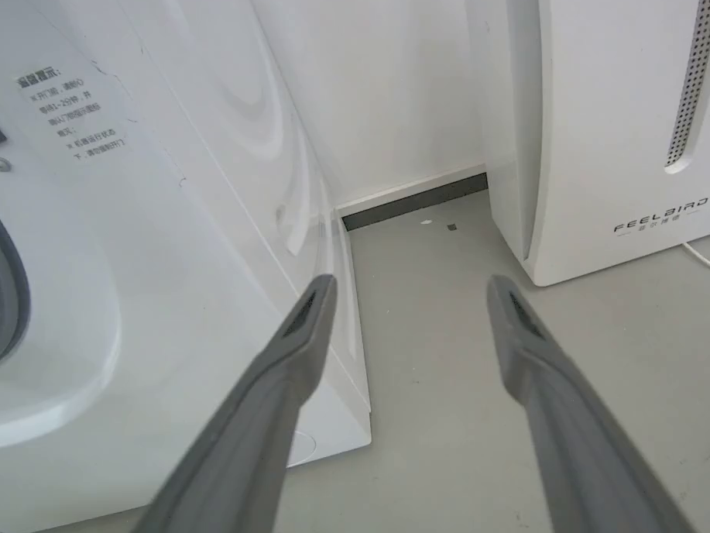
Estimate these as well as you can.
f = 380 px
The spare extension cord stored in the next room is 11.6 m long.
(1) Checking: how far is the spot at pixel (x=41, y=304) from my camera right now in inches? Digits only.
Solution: 12.6
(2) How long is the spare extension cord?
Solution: The spare extension cord is 11.6 m long.
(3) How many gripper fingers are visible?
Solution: There are two gripper fingers visible.
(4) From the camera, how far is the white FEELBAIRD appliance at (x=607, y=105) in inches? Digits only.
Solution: 14.9
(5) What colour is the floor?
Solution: Grey
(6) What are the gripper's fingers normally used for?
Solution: Gripping objects
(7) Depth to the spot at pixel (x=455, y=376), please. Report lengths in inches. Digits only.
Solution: 21.5
